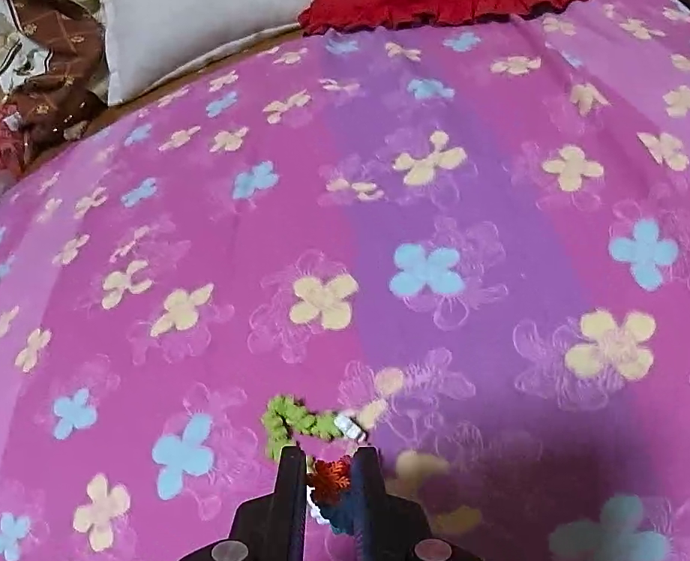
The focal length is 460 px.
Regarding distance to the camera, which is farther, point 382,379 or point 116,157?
point 116,157

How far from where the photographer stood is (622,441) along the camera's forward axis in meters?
0.14

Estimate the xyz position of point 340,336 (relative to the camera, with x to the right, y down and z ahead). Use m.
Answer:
(-0.002, 0.026, 0.214)

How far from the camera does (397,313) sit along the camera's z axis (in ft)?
0.70

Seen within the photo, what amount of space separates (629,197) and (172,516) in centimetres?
28.1

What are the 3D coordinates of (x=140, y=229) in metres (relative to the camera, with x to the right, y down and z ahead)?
(-0.158, -0.043, 0.336)

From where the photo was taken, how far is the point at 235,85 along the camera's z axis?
18.47 inches

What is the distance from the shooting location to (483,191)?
0.25 m

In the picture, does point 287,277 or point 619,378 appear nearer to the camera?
point 619,378

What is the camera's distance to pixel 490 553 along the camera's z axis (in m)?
0.13

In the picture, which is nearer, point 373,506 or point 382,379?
point 373,506

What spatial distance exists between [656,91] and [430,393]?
29.3 centimetres

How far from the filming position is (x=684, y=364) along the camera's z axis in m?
0.15

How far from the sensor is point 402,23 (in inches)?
17.42

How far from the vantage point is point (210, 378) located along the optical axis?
22.1 centimetres

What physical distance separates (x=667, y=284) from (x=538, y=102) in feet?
0.56

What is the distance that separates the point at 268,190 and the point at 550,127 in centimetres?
19.3

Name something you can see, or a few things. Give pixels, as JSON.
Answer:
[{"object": "multicolored beaded bracelet", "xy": [307, 424]}]
